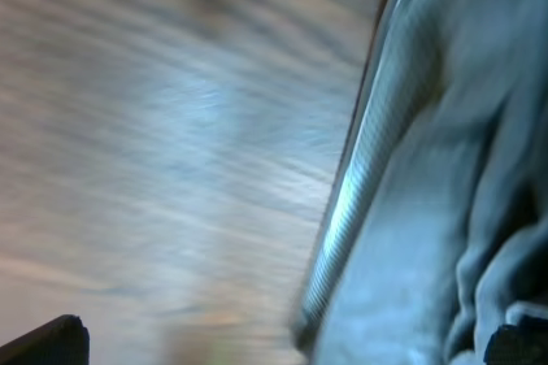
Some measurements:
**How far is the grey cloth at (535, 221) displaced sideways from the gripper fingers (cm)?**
right: 8.6

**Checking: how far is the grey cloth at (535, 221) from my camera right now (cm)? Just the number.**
14.6

